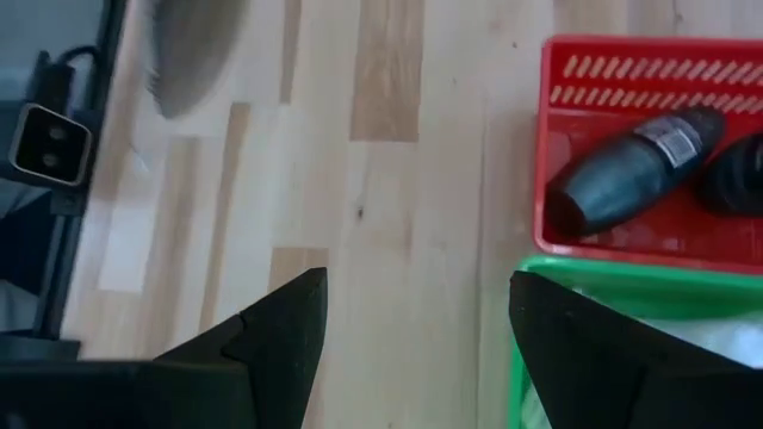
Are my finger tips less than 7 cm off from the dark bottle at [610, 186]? No.
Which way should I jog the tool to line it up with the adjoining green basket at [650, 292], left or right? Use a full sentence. To line up with the adjoining green basket at [650, 292], the gripper must shift right.
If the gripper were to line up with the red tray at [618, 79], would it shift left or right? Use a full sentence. With respect to the fingers, the red tray at [618, 79] is located on the right.
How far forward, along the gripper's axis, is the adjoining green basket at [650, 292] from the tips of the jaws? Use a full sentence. To be level with the adjoining green basket at [650, 292], the gripper must still advance 7.1 cm.
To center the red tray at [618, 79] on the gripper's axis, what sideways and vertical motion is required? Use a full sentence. It's 12.2 cm to the right and 5.2 cm up in the gripper's frame.
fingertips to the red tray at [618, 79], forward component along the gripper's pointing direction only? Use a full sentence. Projected onto the approach axis, the distance from the fingertips to the red tray at [618, 79] comes to 13.3 cm.
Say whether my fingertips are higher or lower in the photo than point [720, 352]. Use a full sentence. The fingertips are higher in the photo.
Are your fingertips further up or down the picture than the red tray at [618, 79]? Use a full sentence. In the picture, the fingertips appear further down.
